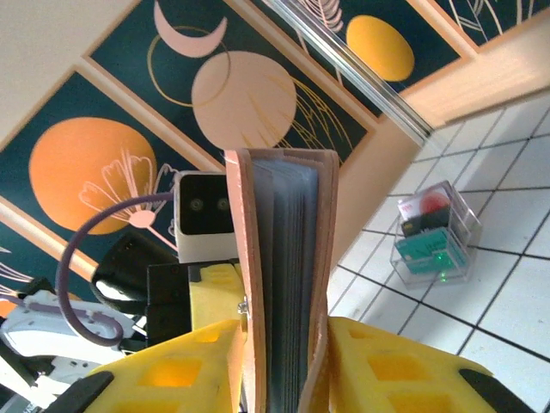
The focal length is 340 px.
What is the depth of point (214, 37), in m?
0.796
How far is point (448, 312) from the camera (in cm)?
41.8
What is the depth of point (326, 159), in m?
0.092
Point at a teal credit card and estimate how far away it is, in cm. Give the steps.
Location: (430, 251)
Edges: (425, 232), (437, 271)
Size in pixels = sqrt((437 - 425)**2 + (271 - 232)**2) = 41 px
Real size ~ 5.4 cm
Depth = focal length * real size / size in pixels = 340 * 5.4 / 41 = 44.8 cm
